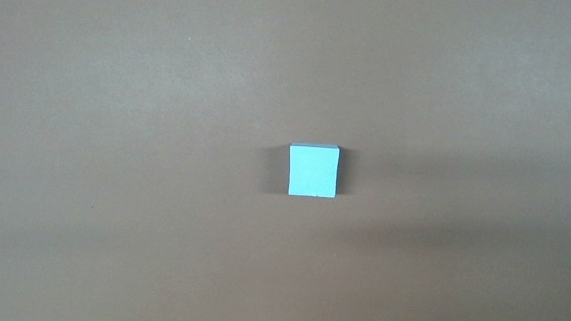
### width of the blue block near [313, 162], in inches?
2.2 inches

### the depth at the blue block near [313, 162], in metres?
0.470 metres

